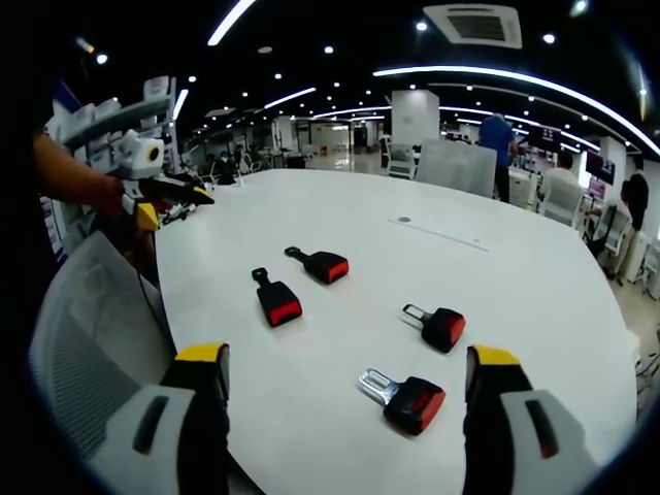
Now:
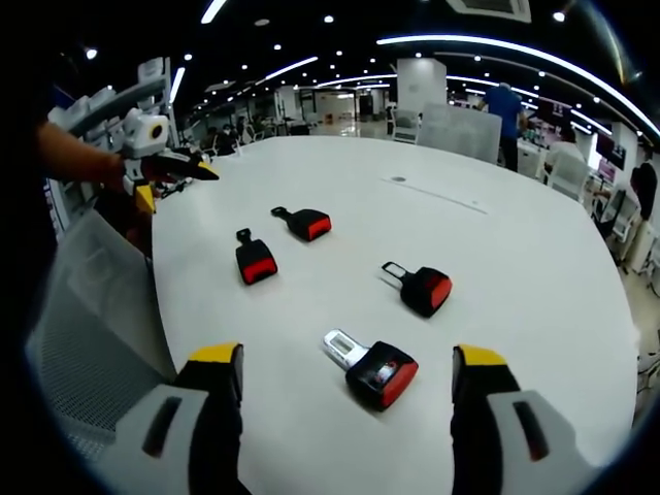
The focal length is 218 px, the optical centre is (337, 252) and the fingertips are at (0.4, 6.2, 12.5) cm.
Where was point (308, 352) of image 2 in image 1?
[343, 391]
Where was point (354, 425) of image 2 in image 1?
[393, 450]
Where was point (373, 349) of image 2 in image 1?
[406, 383]
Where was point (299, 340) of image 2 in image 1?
[333, 381]
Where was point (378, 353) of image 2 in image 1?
[411, 386]
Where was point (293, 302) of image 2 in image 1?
[321, 344]
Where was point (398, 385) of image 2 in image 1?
[431, 412]
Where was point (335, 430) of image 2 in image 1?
[376, 456]
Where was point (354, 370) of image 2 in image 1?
[391, 404]
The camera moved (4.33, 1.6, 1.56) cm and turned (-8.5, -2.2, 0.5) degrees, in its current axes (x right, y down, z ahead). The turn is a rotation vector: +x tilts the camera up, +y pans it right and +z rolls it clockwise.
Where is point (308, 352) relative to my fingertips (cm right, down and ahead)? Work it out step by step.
In image 1: (343, 391)
Lens distortion: large, but it has little effect on this depth
With the camera's turn undone = (343, 391) rotated by (8.5, 2.2, -0.5) degrees = (352, 349)
Shift in x = 352 - 308 = 44 px
Pixels from centre = 352 - 337 = 15 px
Depth = (focal length * move right - pixels from centre * move ahead) / shift = (218 * 4.33 - 15 * 1.56) / 44 = (943.94 - 23.4) / 44 = 920.54 / 44 = 20.9 cm
Right of the camera ~ -3.0 cm
Down from the camera ~ 10.4 cm
From the fingertips = (right, down, depth) - fingertips = (-3.0, 10.4, 20.9) - (0.4, 6.2, 12.5) = (-3.4, 4.2, 8.4) cm
Would the fingertips close on that exact spot? no
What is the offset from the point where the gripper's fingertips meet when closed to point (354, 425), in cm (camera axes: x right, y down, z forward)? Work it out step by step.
In image 1: (393, 450)
Lens distortion: too large to triangulate
Depth by eye ~ 13.8 cm
Right of the camera ~ 1.4 cm
Down from the camera ~ 14.3 cm
From the fingertips = (right, down, depth) - fingertips = (1.4, 14.3, 13.8) - (0.4, 6.2, 12.5) = (1.0, 8.1, 1.3) cm
Would the fingertips close on that exact spot? no
